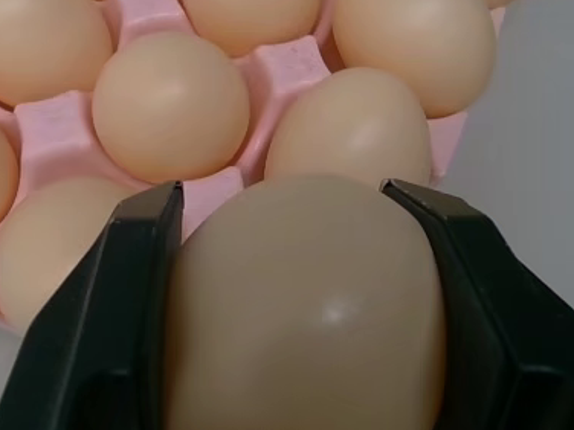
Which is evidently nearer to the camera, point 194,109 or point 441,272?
point 441,272

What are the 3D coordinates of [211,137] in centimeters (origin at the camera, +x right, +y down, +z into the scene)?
(-1.8, -1.8, 13.7)

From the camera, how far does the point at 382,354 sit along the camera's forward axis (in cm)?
7.3

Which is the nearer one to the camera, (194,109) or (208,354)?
(208,354)

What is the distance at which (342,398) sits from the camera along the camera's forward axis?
0.07m

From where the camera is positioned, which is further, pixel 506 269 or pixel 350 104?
pixel 350 104

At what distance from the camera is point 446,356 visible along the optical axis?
0.257ft

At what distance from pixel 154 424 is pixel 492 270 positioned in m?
0.04

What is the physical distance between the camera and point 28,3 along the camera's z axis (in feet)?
0.45

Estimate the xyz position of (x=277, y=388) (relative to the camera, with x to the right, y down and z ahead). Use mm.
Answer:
(-1, 20, 70)

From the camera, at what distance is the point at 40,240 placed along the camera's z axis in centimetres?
11.6

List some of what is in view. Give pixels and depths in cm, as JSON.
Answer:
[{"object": "loose egg", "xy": [303, 348], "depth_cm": 7.1}]

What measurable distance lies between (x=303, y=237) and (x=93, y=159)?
0.251ft

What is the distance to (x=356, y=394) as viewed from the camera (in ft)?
0.23

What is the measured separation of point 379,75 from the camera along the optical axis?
14.1 centimetres

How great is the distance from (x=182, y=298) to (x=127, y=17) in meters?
0.10

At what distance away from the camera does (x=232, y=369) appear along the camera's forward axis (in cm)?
7.0
